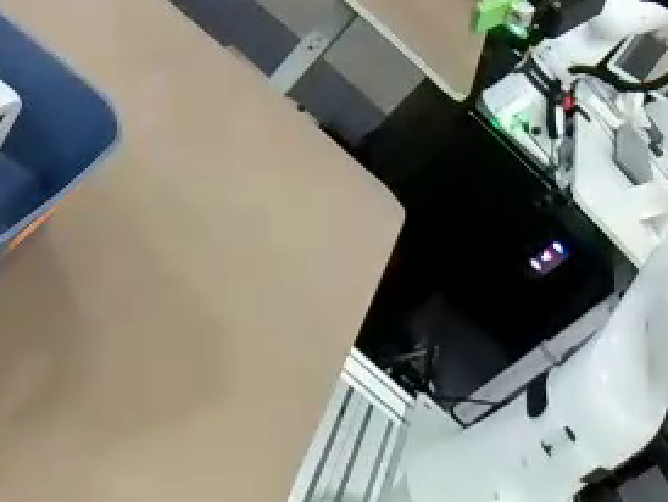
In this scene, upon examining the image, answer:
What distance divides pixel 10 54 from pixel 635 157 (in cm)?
194.2

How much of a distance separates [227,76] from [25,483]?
1.797 feet

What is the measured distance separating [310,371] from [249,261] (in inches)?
4.14

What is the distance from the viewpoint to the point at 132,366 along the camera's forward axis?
0.554m

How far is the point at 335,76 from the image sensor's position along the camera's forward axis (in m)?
3.209

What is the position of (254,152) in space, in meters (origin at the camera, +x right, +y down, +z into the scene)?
(-0.074, -0.094, 0.829)

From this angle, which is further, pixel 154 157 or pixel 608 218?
pixel 608 218

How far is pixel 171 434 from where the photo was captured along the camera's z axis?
0.538 metres

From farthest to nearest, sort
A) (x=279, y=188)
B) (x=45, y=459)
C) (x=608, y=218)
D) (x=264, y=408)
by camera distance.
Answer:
1. (x=608, y=218)
2. (x=279, y=188)
3. (x=264, y=408)
4. (x=45, y=459)

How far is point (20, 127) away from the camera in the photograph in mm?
571

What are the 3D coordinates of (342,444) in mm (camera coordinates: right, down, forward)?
(10, 194, 874)

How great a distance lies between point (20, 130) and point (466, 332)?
1986 millimetres

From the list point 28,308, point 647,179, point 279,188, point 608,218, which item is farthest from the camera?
point 647,179

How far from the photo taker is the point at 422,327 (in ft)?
7.751

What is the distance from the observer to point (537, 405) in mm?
812

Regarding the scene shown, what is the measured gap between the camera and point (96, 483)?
0.475 meters

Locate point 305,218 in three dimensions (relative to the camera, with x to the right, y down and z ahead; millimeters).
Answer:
(-25, -31, 814)

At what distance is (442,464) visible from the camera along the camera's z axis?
0.880m

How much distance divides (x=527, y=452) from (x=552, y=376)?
0.247 ft

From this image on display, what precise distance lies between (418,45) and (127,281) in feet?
4.347

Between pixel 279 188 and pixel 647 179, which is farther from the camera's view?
pixel 647 179

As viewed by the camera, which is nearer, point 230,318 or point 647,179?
point 230,318

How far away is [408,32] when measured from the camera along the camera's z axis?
1.803 m
